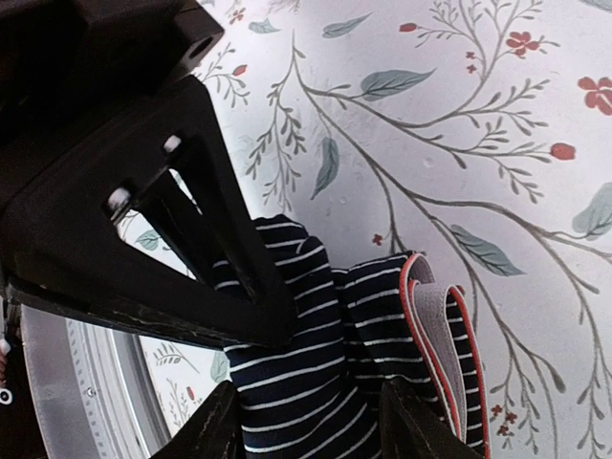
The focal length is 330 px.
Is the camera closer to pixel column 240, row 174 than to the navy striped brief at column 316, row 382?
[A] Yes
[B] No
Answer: [B]
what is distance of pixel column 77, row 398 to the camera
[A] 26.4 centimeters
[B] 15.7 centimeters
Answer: [A]
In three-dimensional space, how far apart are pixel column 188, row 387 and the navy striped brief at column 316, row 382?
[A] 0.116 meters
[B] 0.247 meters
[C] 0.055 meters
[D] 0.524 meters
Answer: [A]
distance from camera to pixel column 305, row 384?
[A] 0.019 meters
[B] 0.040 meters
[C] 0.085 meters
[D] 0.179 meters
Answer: [C]
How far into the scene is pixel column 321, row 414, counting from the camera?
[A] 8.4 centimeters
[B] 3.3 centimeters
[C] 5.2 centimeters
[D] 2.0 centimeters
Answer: [A]
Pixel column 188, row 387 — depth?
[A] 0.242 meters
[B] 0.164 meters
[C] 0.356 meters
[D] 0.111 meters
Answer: [B]
